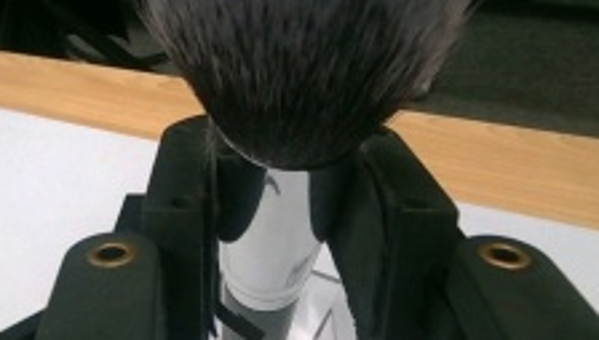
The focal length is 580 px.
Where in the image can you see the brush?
(292, 60)

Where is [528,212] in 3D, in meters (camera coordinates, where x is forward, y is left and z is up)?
(0.390, -0.144, -0.027)

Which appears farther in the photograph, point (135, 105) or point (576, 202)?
point (135, 105)

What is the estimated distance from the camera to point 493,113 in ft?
4.755

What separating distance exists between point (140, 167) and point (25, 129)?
0.415ft

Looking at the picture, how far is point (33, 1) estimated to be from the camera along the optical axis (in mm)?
1488

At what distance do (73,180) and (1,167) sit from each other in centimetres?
7.2

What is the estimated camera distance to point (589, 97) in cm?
146.0

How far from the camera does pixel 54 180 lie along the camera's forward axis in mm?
421

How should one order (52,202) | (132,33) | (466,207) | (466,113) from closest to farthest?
1. (466,207)
2. (52,202)
3. (466,113)
4. (132,33)

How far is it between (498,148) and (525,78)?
1.202m

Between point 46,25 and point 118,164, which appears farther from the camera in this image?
point 46,25

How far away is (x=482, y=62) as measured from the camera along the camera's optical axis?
1586 mm

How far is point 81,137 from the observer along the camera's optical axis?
1.487ft

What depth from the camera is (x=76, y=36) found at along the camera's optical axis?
1.586m

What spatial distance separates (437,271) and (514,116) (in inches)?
57.08

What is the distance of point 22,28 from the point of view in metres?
1.497

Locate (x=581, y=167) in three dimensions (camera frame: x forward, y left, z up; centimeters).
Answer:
(41.0, -18.6, 0.2)
